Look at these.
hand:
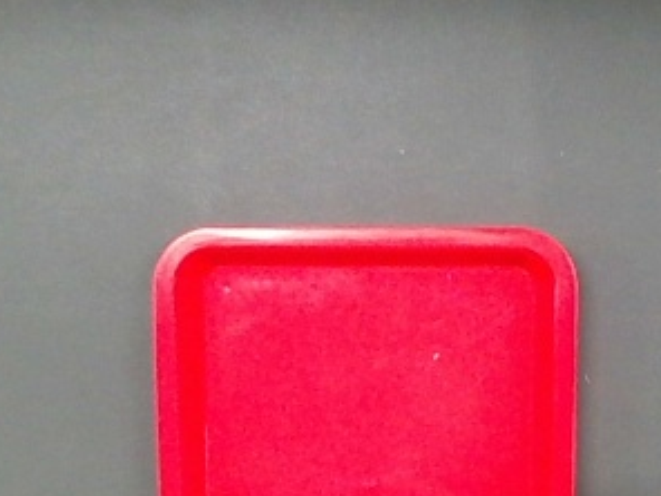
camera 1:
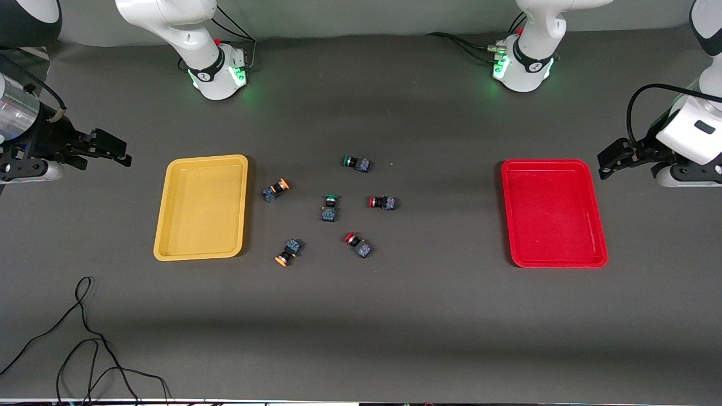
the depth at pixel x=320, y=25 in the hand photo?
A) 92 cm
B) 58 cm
B)
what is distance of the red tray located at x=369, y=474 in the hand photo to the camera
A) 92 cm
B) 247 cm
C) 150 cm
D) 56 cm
D)
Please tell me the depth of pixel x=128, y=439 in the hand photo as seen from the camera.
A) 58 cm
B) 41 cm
A)
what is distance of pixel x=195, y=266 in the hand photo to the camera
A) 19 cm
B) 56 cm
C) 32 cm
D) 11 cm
B)
